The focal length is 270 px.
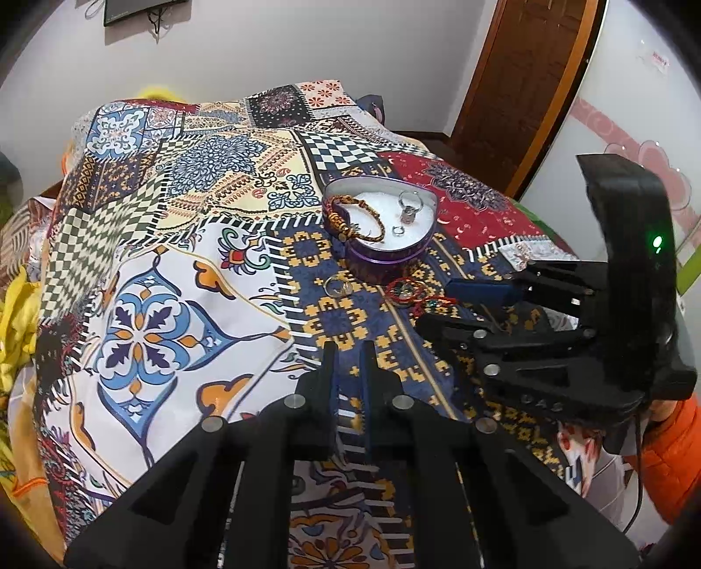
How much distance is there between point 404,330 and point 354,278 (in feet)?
0.183

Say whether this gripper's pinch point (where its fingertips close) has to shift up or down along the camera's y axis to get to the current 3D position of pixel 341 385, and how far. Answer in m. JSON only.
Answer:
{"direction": "down", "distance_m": 0.022}

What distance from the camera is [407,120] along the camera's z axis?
1.676 metres

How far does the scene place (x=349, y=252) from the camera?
190mm

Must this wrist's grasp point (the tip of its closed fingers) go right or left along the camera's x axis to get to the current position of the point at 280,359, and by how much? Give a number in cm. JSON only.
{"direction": "left", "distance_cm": 3.9}

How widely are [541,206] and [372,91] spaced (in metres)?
1.183

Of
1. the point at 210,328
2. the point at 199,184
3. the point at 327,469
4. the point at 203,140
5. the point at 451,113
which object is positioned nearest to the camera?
the point at 327,469

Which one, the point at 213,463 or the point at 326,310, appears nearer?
the point at 213,463

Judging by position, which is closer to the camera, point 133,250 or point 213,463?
point 213,463

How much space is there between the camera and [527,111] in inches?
46.98

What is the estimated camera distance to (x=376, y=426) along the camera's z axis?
0.072 m

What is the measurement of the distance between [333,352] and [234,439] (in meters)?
0.059

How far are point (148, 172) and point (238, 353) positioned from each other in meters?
0.369

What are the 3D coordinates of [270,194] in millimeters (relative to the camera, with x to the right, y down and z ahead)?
(-80, -87, 248)

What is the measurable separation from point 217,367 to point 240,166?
0.714 ft

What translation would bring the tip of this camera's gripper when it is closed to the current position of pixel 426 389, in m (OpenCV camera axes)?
(0.045, 0.030, 0.019)

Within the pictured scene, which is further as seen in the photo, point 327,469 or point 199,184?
point 199,184

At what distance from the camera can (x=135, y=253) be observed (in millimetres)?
160

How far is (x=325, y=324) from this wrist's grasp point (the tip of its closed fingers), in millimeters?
46

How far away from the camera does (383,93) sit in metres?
1.405

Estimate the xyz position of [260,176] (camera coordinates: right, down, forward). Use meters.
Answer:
(-0.097, -0.113, 0.260)

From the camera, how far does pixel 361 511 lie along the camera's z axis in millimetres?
87

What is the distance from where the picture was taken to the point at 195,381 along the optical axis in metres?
0.111

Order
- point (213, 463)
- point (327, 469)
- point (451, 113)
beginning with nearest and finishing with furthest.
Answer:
point (213, 463), point (327, 469), point (451, 113)

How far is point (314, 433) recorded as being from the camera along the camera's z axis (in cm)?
6.9

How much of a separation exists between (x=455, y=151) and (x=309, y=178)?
2.076 meters

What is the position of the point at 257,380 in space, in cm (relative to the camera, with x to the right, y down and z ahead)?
(-4.7, 4.9, 12.2)
